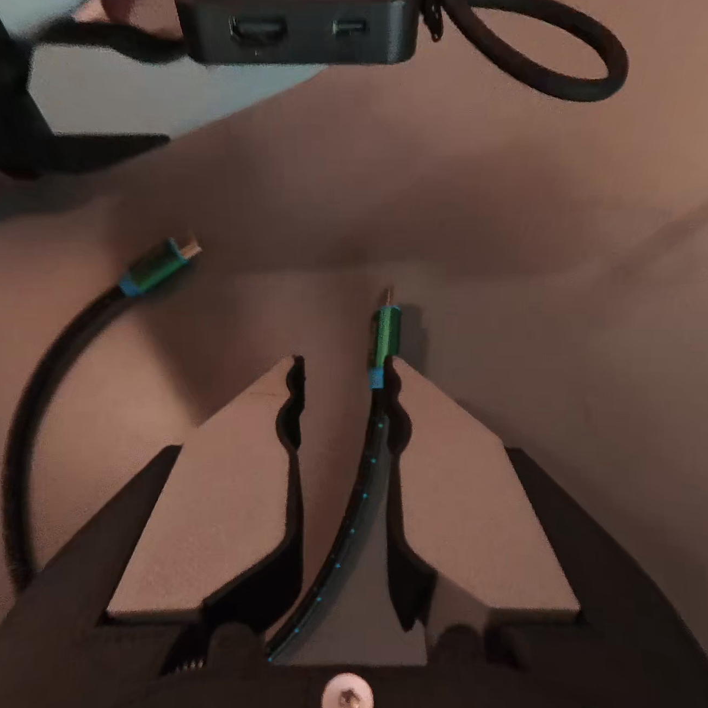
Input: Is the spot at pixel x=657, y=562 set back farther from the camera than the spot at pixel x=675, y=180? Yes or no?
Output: No
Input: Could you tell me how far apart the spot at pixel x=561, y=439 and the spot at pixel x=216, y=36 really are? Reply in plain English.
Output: approx 0.170 meters
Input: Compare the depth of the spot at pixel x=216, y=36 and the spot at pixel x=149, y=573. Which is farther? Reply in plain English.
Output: The spot at pixel x=216, y=36 is further.
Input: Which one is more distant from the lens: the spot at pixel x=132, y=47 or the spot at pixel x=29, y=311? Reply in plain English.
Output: I think the spot at pixel x=29, y=311.
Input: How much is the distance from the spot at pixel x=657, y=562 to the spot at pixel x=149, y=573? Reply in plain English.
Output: Roughly 0.173 meters.
